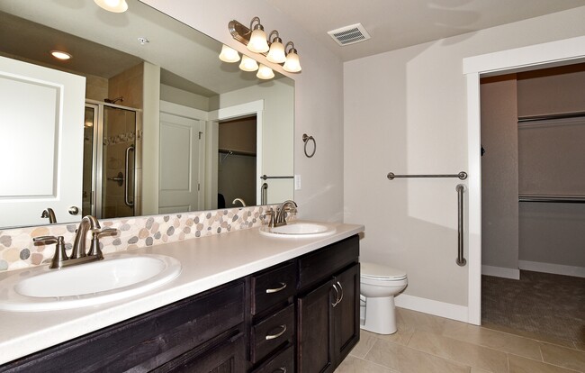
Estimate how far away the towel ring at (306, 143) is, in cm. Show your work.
Edges: (306, 133), (309, 158)
True size: about 20.1 cm
Size in pixels = sqrt((309 - 306)^2 + (158 - 133)^2) = 25 px
Focal length: about 300 px
Depth = focal length * true size / size in pixels = 300 * 20.1 / 25 = 241.2 cm
